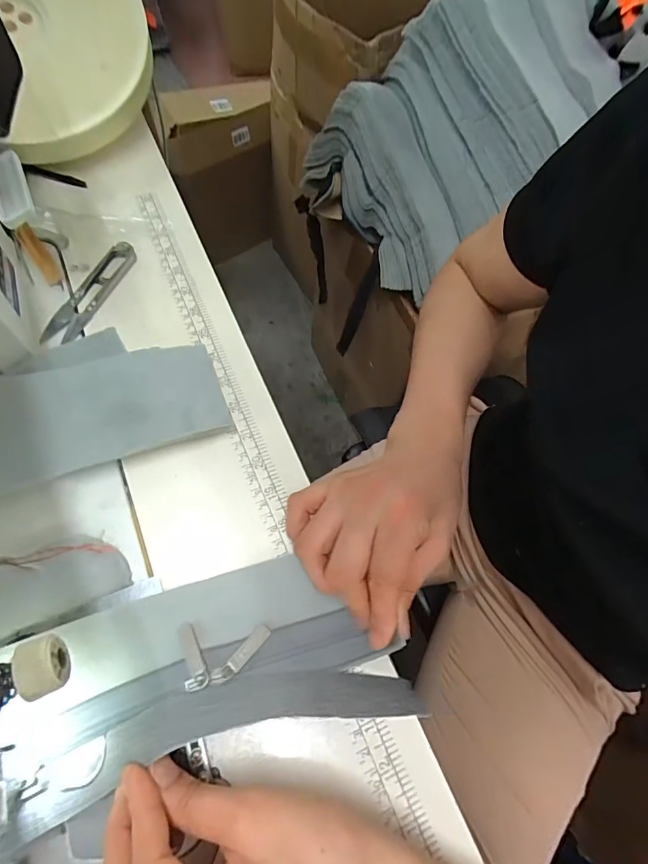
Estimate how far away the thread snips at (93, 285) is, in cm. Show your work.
Edges: (123, 241), (43, 344)
Real size ≈ 11.1 cm
Apparent size = √((123 − 43)² + (344 − 241)²) = 130 px
Focal length ≈ 440 px
Depth = focal length × real size / apparent size = 440 × 11.1 / 130 = 37.6 cm
